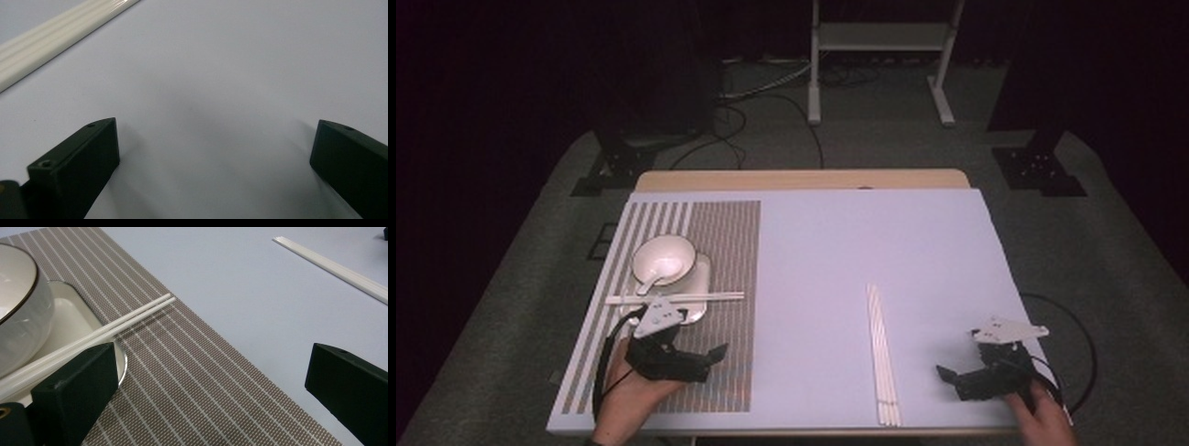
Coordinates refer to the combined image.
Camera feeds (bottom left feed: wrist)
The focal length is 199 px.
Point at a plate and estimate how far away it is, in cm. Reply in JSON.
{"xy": [74, 317], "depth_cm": 19.5}
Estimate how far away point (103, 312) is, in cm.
20.5
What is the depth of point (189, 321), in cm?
20.6
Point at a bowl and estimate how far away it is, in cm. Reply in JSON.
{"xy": [18, 313], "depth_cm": 11.6}
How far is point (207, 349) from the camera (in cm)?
18.7
